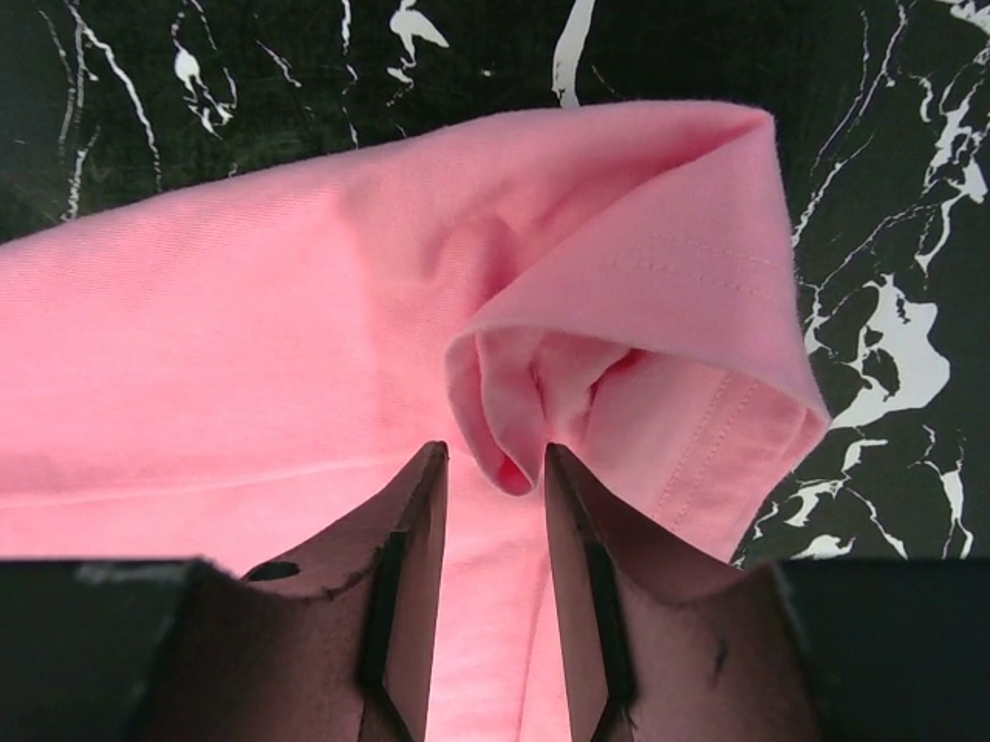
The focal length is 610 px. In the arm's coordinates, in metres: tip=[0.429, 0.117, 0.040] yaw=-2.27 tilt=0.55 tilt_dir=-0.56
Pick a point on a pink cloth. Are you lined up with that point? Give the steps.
Pink cloth: pixel (232, 354)
Where the gripper would land: (496, 445)
Error right in the image ≈ -0.074 m
Error up in the image ≈ 0.019 m
Image right, in the arm's axes = (cos(yaw), sin(yaw)) = (cos(-2.27), sin(-2.27)) = (-0.644, -0.765)
Image up, in the arm's axes = (-sin(yaw), cos(yaw)) = (0.765, -0.644)
Move = error right × image right + error up × image up = -0.074 × (-0.644, -0.765) + 0.019 × (0.765, -0.644) = (0.062, 0.044) m
New position = tip + move = (0.429, 0.117) + (0.062, 0.044) = (0.491, 0.161) m
Distance to move = √(0.062² + 0.044²) = 0.076 m
Lined up (within 0.02 m)? 0.076 ≥ 0.02, so no
